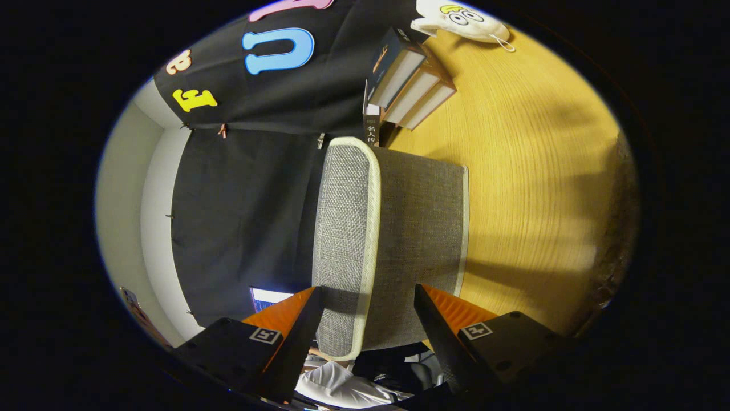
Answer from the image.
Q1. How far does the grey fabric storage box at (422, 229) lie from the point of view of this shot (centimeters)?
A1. 18.5

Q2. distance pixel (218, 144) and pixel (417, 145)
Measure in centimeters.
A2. 124.9

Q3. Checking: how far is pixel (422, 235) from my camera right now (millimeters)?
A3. 184

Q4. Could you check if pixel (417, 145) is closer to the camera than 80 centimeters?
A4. yes

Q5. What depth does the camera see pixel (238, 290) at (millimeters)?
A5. 902

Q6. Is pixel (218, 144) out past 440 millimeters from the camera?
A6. yes

